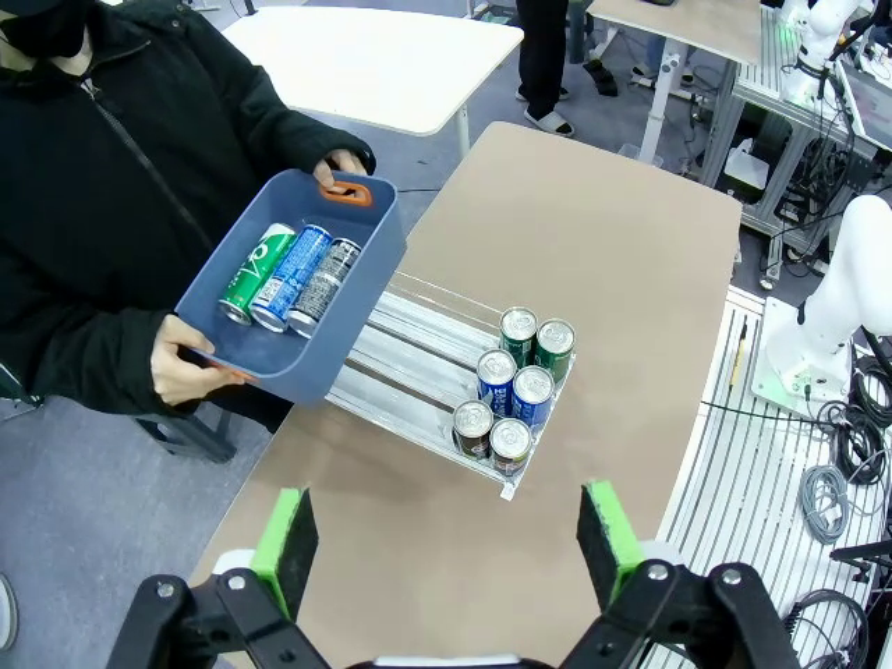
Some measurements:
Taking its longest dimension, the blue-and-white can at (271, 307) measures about 14 centimetres.
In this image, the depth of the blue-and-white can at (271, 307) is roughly 57 centimetres.
